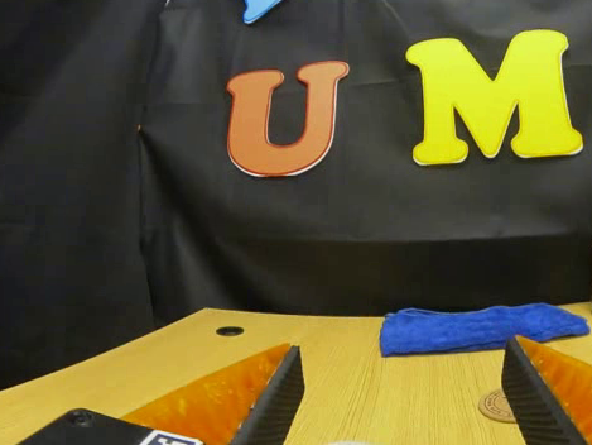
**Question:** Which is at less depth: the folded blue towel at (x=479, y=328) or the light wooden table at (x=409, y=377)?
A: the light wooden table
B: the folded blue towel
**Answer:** A

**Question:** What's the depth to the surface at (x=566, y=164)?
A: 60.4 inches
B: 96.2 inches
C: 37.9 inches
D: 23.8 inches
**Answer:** D

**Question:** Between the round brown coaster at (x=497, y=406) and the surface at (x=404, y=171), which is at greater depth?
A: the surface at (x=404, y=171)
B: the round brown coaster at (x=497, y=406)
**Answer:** A

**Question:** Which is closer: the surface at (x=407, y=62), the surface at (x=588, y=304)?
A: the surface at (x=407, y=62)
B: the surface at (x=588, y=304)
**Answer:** B

